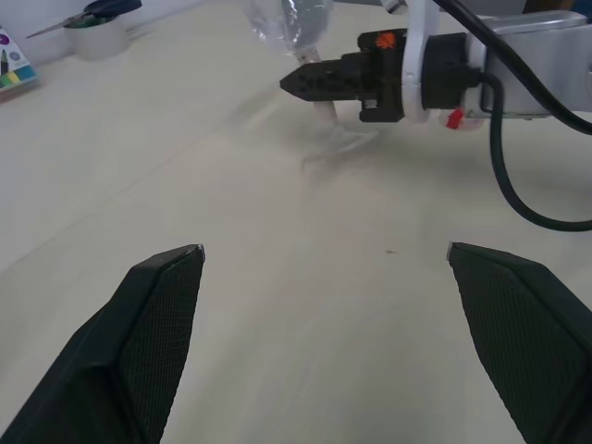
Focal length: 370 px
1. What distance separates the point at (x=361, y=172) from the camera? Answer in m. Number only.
0.31
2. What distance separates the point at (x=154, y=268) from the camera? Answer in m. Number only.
0.08
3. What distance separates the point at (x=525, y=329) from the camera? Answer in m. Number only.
0.07
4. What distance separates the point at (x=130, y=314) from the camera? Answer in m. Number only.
0.06
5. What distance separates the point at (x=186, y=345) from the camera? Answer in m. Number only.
0.09
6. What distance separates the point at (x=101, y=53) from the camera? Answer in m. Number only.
0.55
